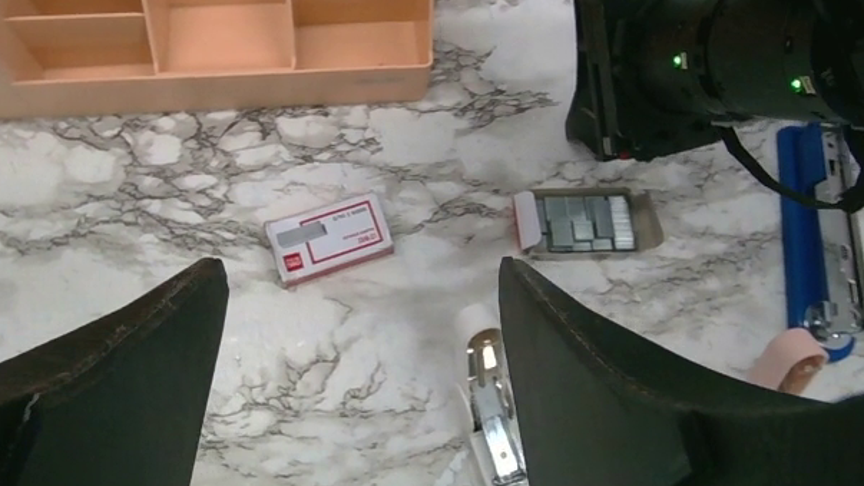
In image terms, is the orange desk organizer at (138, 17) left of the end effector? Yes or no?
yes
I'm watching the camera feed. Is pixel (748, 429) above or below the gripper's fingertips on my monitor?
below
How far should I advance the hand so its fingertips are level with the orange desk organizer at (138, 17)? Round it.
approx. 9 inches
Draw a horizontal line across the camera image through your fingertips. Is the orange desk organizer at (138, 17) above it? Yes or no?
yes
